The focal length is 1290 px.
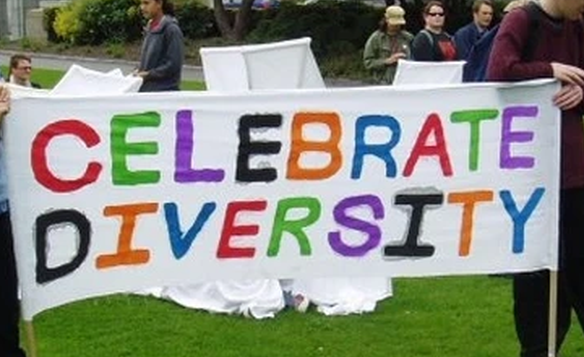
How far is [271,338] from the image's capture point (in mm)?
7157

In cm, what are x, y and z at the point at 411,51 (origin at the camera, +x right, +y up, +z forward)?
(105, 112, 1136)

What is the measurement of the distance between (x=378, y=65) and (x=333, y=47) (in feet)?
62.3

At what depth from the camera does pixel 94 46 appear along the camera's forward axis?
123ft

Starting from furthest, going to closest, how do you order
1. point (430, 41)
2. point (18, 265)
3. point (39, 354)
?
1. point (430, 41)
2. point (39, 354)
3. point (18, 265)

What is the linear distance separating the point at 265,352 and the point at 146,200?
160 cm

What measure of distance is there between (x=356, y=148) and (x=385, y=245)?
48 centimetres

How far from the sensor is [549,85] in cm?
597

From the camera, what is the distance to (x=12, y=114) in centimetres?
523

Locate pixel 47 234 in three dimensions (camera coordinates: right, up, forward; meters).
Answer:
(-1.02, -0.23, 5.37)

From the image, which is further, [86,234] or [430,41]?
[430,41]

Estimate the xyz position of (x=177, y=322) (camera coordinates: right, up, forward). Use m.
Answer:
(-0.67, -0.84, 7.52)

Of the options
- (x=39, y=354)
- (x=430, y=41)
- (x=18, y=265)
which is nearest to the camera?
(x=18, y=265)

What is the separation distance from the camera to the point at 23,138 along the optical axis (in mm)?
5249

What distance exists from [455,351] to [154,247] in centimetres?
201

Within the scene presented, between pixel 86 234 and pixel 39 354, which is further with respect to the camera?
pixel 39 354

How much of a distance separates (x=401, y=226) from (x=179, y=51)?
477cm

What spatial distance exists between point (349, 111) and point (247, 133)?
48 cm

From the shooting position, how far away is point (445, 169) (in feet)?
19.6

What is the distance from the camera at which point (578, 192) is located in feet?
20.4

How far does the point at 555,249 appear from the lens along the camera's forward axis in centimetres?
609

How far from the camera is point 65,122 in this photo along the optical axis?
537cm

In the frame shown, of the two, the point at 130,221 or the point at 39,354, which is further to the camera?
the point at 39,354
